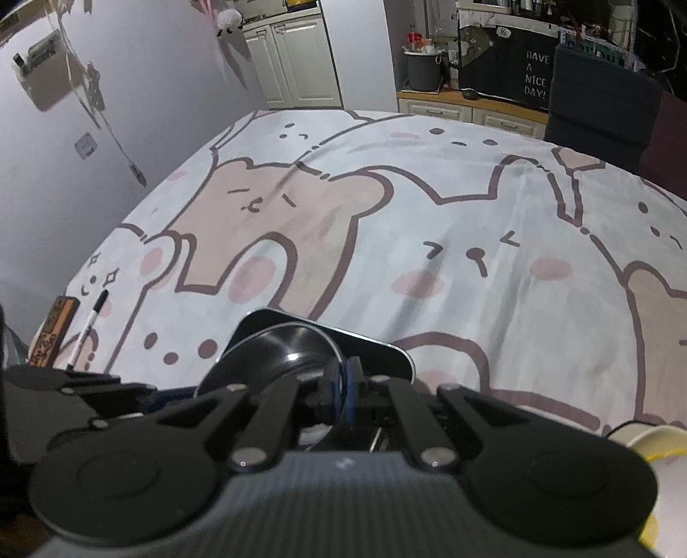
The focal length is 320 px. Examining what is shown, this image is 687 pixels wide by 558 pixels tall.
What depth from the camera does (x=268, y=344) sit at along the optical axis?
19.0 cm

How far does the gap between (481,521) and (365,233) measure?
31.1cm

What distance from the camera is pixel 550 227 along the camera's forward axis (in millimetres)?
297

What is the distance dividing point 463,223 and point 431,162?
0.127m

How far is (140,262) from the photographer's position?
1.258 feet

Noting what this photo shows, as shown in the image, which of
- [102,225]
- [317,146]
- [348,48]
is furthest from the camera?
[348,48]

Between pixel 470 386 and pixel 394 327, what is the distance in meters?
0.080

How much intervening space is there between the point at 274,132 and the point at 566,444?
2.025ft

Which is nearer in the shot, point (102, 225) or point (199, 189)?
point (199, 189)

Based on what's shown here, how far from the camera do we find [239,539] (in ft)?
0.114

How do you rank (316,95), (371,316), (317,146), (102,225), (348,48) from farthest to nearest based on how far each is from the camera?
1. (316,95)
2. (348,48)
3. (102,225)
4. (317,146)
5. (371,316)

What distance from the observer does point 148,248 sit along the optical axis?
398 millimetres

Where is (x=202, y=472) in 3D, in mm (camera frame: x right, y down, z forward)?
(-26, 34, 48)

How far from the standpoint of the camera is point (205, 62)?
738 millimetres

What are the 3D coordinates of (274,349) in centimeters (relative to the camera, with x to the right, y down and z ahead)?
(-4.3, 3.6, 19.1)

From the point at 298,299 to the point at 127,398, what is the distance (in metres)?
0.180

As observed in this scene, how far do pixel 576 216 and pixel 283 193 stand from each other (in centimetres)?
37.4

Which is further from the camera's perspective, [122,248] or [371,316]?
[122,248]

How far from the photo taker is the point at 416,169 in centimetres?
39.0

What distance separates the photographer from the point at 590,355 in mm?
210

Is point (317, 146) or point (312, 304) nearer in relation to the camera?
point (312, 304)

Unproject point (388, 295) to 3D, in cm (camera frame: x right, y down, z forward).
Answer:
(3.9, 0.3, 28.3)

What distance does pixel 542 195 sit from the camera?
0.328 m
